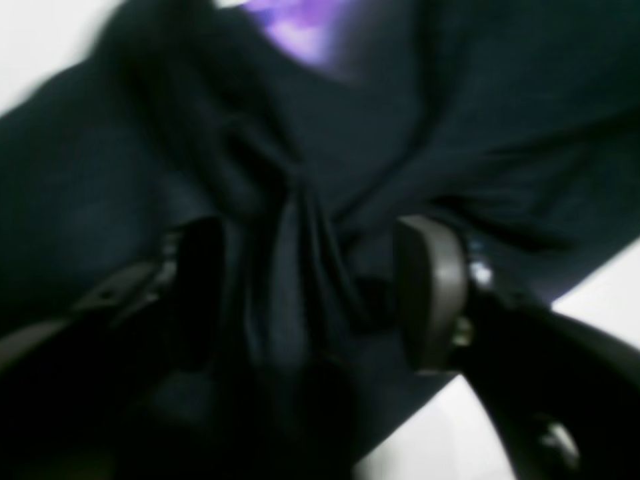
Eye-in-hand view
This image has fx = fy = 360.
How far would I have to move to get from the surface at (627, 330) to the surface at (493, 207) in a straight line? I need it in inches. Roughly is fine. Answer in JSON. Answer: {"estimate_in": 3}
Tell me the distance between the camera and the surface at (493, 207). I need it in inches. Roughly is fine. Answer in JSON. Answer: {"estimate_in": 6}
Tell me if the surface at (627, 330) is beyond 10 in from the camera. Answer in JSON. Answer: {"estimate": false}
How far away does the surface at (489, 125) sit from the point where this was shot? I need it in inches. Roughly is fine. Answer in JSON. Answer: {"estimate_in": 6}
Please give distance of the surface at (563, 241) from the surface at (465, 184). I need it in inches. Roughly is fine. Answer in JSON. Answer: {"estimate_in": 2}
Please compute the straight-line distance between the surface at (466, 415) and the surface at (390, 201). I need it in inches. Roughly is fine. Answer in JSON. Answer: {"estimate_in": 4}
